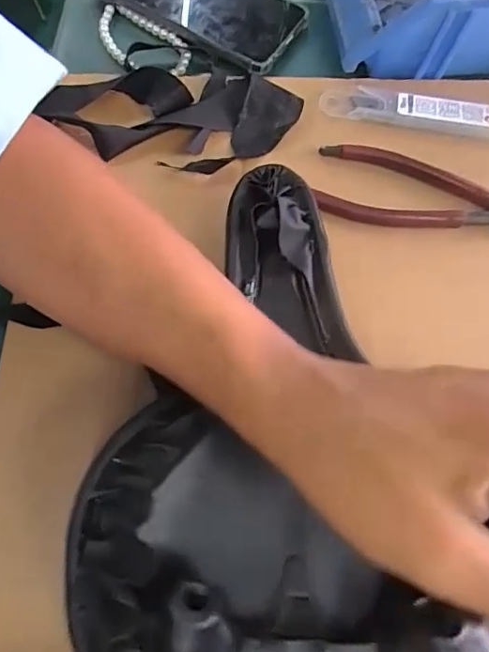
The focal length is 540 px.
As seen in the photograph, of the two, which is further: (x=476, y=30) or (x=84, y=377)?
(x=476, y=30)

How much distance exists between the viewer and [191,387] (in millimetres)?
218

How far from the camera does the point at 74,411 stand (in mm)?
285

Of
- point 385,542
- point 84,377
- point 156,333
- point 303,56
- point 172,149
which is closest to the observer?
point 385,542

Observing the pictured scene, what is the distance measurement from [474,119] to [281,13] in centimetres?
16.4

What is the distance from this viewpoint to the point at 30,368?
0.930ft

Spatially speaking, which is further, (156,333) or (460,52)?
(460,52)

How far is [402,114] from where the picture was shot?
1.152ft

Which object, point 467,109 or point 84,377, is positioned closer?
point 84,377

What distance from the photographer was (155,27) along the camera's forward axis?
1.222 ft

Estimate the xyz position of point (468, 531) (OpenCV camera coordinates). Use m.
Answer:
(0.058, 0.052, 0.171)

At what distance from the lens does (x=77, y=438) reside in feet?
0.93

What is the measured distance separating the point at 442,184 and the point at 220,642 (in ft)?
0.88

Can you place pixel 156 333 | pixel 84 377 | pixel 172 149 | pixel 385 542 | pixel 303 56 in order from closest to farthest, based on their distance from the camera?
pixel 385 542 → pixel 156 333 → pixel 84 377 → pixel 172 149 → pixel 303 56

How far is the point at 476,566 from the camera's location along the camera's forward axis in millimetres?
170

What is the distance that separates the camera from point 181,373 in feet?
0.71

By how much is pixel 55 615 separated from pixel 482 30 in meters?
0.41

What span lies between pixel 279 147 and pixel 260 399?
0.665ft

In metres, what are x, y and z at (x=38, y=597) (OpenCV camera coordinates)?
(-0.098, 0.122, 0.265)

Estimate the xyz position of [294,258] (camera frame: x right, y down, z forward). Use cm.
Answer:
(2.4, -3.7, 28.2)

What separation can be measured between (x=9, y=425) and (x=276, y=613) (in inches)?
6.03

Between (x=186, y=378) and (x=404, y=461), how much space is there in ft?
0.27

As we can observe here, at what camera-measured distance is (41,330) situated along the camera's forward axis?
28.2 centimetres
